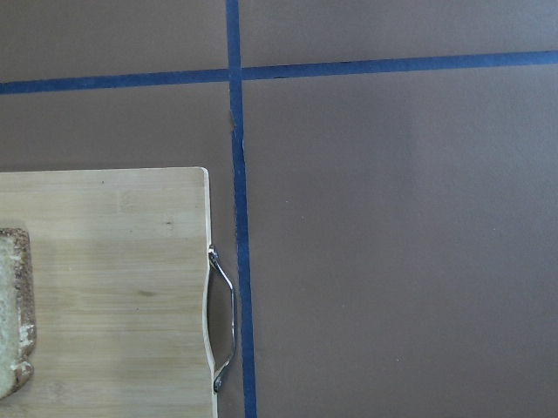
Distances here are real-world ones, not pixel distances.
Between the point at x=274, y=255 and the point at x=407, y=21, the distance is 21.9 centimeters.
Looking through the camera, the point at x=352, y=225 is about 32.9 centimeters away.
The point at x=85, y=131 is at a depth of 33.4 centimeters.
Between the point at x=499, y=389 and the point at x=352, y=225, the distance is 17.9 centimeters.
